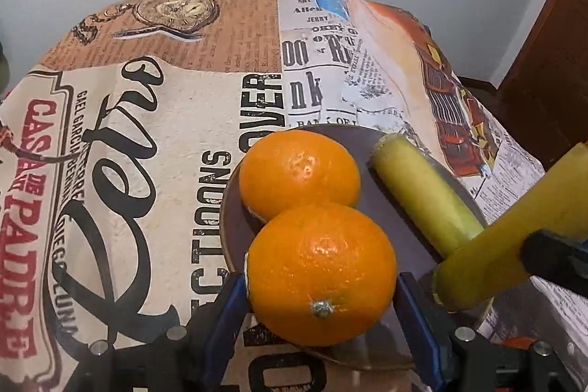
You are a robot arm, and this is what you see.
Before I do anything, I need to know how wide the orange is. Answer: I'd put it at 58 mm.
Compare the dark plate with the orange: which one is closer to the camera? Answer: The orange is the nearer one.
